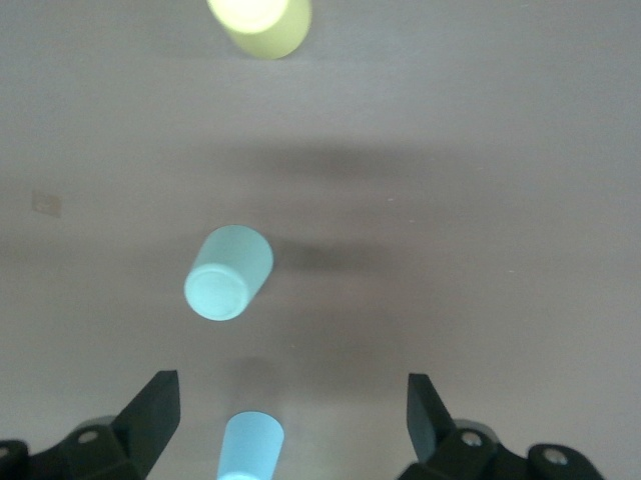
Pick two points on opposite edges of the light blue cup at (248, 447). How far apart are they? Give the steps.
Physical size ≈ 7.0 cm
Edges: (222, 442), (279, 454)
Apparent size = sqrt((279 - 222)^2 + (454 - 442)^2) = 58 px
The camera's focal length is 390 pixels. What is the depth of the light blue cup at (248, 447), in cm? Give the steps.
Distance = focal length * physical size / apparent size = 390 * 7.0 / 58 = 47.1 cm
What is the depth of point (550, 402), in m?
0.469
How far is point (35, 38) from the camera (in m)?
0.344
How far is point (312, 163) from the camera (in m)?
0.377
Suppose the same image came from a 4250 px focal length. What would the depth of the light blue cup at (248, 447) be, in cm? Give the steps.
Distance = focal length * physical size / apparent size = 4250 * 7.0 / 58 = 512.9 cm
